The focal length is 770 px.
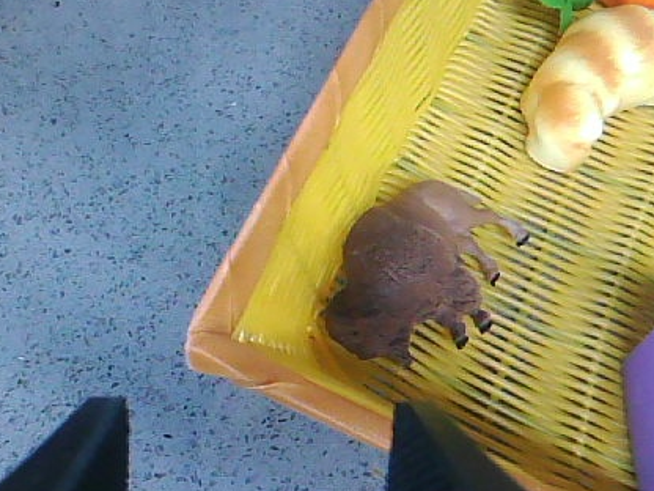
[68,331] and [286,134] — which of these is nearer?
[68,331]

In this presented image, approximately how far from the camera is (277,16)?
0.394 m

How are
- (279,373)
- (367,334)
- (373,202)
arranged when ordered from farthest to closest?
1. (373,202)
2. (367,334)
3. (279,373)

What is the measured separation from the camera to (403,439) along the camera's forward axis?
0.107 metres

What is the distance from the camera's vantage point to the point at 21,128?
34.6cm

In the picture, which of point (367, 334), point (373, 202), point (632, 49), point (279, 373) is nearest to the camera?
point (279, 373)

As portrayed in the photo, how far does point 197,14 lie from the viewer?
38.8 cm

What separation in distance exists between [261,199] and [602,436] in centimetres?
16.1

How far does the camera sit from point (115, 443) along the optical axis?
0.102m

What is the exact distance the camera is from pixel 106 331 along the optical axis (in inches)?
12.23

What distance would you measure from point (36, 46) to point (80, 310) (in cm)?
13.8

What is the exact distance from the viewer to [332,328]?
0.291 meters

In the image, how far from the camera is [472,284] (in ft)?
0.980

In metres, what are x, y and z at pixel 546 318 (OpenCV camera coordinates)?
(0.089, 0.030, 0.327)

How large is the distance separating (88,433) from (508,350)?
245 mm

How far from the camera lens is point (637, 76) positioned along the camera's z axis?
0.358 m

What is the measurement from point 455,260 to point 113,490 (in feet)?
0.702

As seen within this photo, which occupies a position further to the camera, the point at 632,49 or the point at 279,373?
the point at 632,49

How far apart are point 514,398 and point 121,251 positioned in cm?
17.2

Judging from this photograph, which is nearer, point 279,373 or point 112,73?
point 279,373

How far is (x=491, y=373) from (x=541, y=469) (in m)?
0.039

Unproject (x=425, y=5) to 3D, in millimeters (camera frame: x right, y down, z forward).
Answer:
(41, -101, 336)

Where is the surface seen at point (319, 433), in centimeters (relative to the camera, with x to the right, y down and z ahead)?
(-0.3, 7.4, 30.3)
